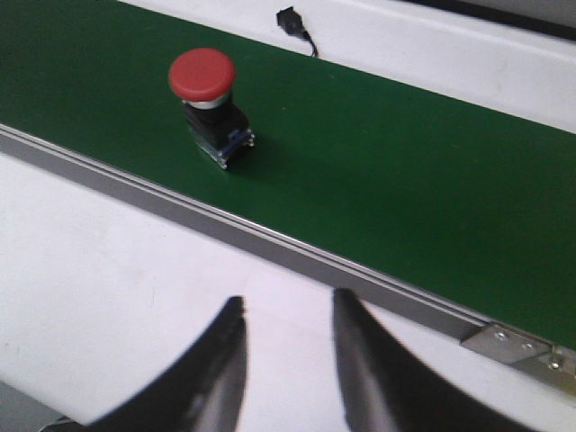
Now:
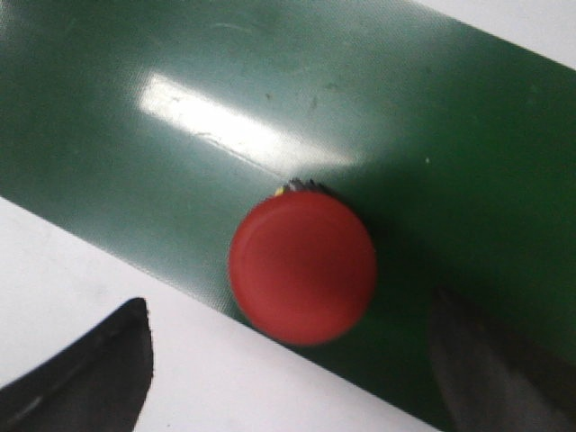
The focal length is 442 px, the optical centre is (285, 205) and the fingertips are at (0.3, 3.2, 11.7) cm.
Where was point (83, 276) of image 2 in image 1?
[125, 263]
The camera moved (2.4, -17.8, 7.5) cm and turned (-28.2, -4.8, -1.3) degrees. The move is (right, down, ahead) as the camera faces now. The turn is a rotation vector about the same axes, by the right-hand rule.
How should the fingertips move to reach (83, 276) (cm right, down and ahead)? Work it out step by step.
Same point in image 1: (125, 263)
Lens distortion: small
Corrected for the turn = (125, 263) rotated by (28.2, 4.8, 1.3) degrees = (159, 36)
Shift in y = 36 − 276 = -240 px
Pixels from centre = 36 − 205 = -169 px
Depth = (focal length × move down − pixels from centre × move ahead) ÷ shift = (442 × (-17.8) − (-169) × 7.5) ÷ (-240) = (-7867.6 − (-1267.5)) ÷ (-240) = -6600.1 ÷ (-240) = 27.5 cm
Right of the camera = (x − centre x) × depth ÷ focal length = (83 − 285) × 27.5 ÷ 442 = -12.6 cm
Down from the camera = (y − centre y) × depth ÷ focal length = (276 − 205) × 27.5 ÷ 442 = 4.4 cm
From the fingertips = (right, down, depth) − fingertips = (-12.6, 4.4, 27.5) − (0.3, 3.2, 11.7) = (-12.9, 1.2, 15.8) cm
Between the fingers? no
